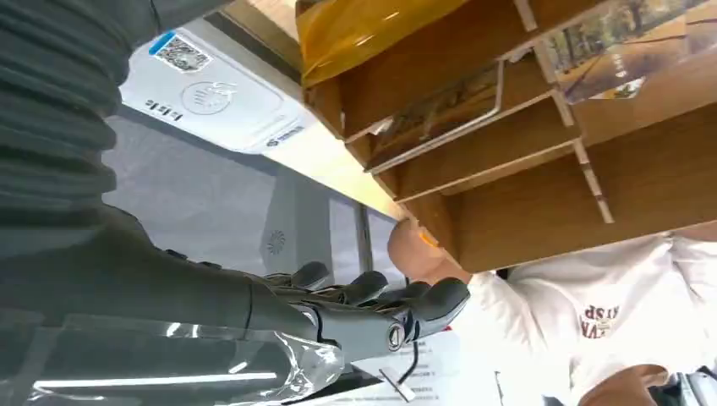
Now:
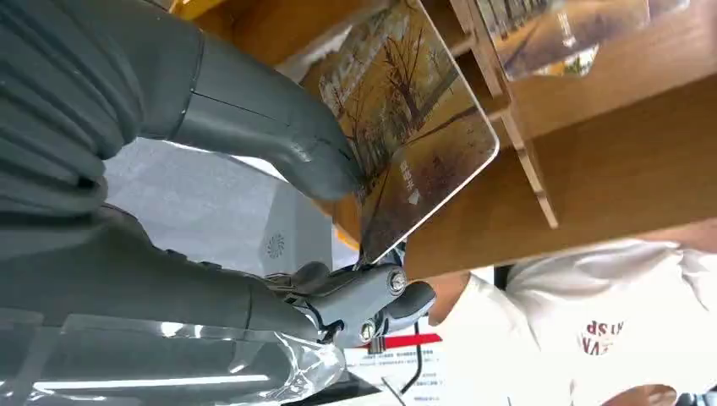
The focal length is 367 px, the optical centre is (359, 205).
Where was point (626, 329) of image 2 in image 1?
[622, 313]
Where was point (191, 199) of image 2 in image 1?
[188, 197]
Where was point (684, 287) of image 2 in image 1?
[674, 273]
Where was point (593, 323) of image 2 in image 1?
[591, 308]
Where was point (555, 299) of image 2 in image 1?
[555, 287]
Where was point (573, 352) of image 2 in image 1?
[572, 335]
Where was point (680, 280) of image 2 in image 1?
[670, 266]
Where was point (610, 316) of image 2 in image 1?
[606, 301]
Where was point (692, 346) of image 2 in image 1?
[682, 327]
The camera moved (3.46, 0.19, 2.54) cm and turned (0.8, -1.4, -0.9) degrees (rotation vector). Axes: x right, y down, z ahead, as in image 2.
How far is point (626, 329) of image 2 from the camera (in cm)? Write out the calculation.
In image 1: (622, 313)
Lens distortion: small
With the camera's turn undone = (622, 313) rotated by (-0.8, 1.4, 0.9) degrees = (635, 325)
Shift in x = 635 - 626 = 9 px, too small to triangulate
Depth ≈ 60.7 cm
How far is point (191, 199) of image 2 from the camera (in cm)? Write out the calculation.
In image 1: (188, 197)
Lens distortion: small
With the camera's turn undone = (188, 197) rotated by (-0.8, 1.4, 0.9) degrees = (199, 200)
Shift in x = 199 - 191 = 8 px, too small to triangulate
Depth ≈ 212.6 cm
